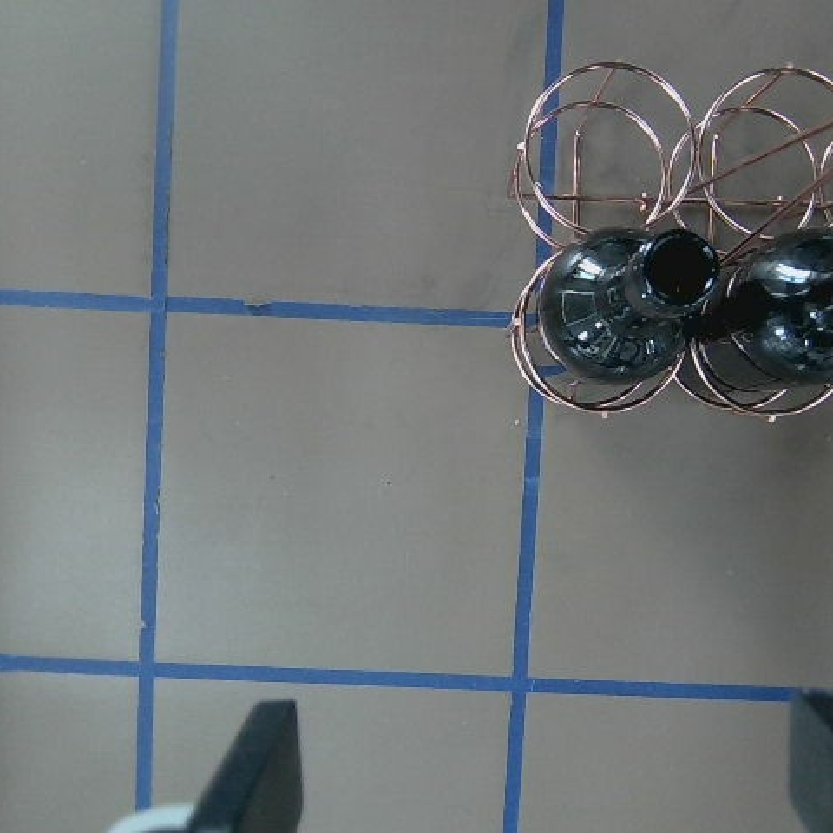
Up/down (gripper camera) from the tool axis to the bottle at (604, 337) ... Up
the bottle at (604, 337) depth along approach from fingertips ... 18.9 centimetres
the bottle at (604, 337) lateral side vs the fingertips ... Right
